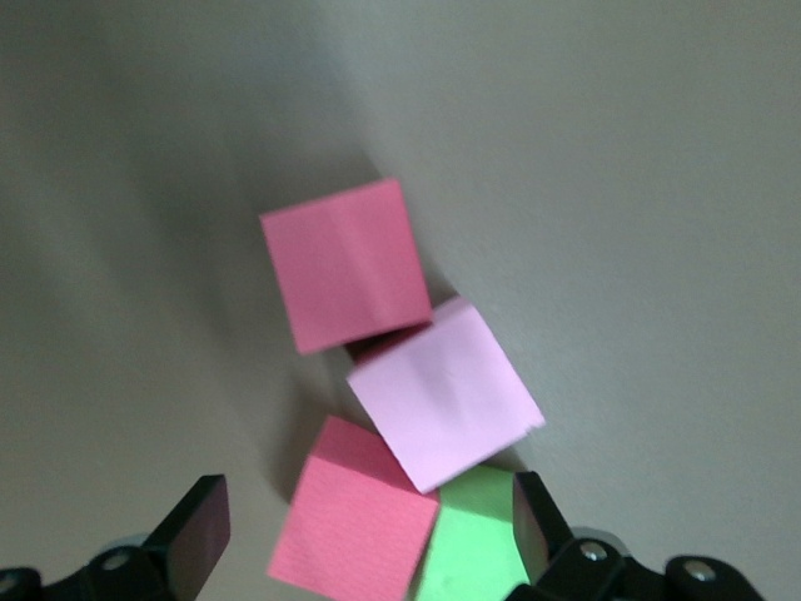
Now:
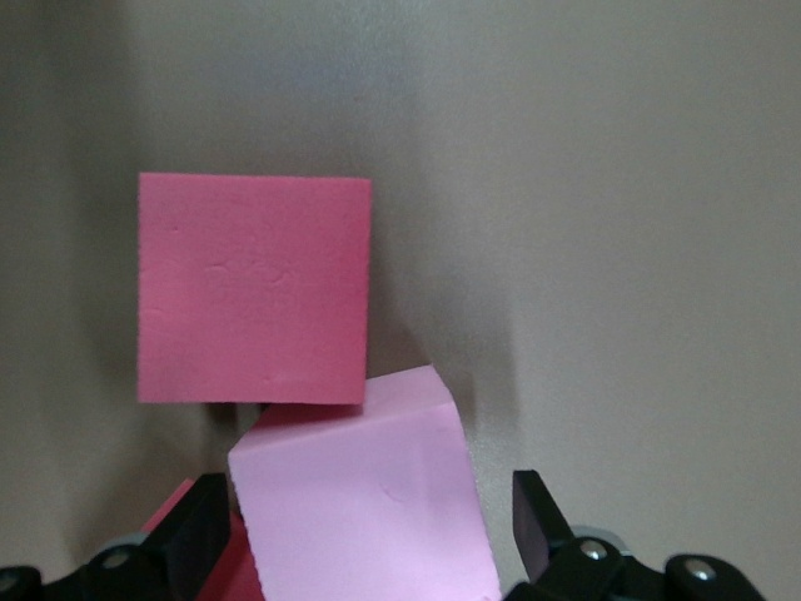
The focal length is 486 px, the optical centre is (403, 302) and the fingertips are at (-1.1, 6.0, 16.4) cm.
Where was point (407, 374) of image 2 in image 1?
[454, 301]
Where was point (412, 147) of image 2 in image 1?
[414, 143]
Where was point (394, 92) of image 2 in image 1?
[392, 109]
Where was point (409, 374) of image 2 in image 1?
[455, 300]
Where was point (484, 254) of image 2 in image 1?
[487, 203]
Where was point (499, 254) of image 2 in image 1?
[498, 200]
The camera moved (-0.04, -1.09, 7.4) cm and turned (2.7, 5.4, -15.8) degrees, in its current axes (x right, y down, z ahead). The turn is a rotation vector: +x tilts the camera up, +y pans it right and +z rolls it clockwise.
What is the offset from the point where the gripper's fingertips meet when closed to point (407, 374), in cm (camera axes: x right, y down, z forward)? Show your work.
Same point in image 1: (454, 301)
Lens distortion: small
Without the rotation = (454, 301) rotated by (-2.7, -5.4, 15.8) degrees = (404, 331)
Shift in y = 331 - 374 = -43 px
Pixels from centre = 331 - 302 = 29 px
Depth = (focal length * move down - pixels from centre * move ahead) / shift = (486 * (-1.09) - 29 * 7.4) / (-43) = (-529.74 - 214.6) / (-43) = -744.34 / (-43) = 17.3 cm
Right of the camera = (x - centre x) * depth / focal length = (407 - 403) * 17.3 / 486 = 0.1 cm
Down from the camera = (y - centre y) * depth / focal length = (374 - 302) * 17.3 / 486 = 2.6 cm
Offset = (right, down, depth) - fingertips = (0.1, 2.6, 17.3) - (-1.1, 6.0, 16.4) = (1.2, -3.4, 0.9) cm
If I closed now, would that point be between the fingertips? no
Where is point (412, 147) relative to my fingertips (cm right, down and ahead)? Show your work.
Same point in image 1: (414, 143)
Lens distortion: small
Without the rotation = (414, 143) rotated by (-2.7, -5.4, 15.8) degrees = (408, 171)
Shift in y = 171 - 147 = 24 px
Pixels from centre = 171 - 302 = -131 px
Depth = (focal length * move down - pixels from centre * move ahead) / shift = (486 * (-1.09) - (-131) * 7.4) / 24 = (-529.74 - (-969.4)) / 24 = 439.66 / 24 = 18.3 cm
Right of the camera = (x - centre x) * depth / focal length = (412 - 403) * 18.3 / 486 = 0.3 cm
Down from the camera = (y - centre y) * depth / focal length = (147 - 302) * 18.3 / 486 = -5.8 cm
Offset = (right, down, depth) - fingertips = (0.3, -5.8, 18.3) - (-1.1, 6.0, 16.4) = (1.4, -11.8, 1.9) cm
If I closed now, would that point be between the fingertips? no
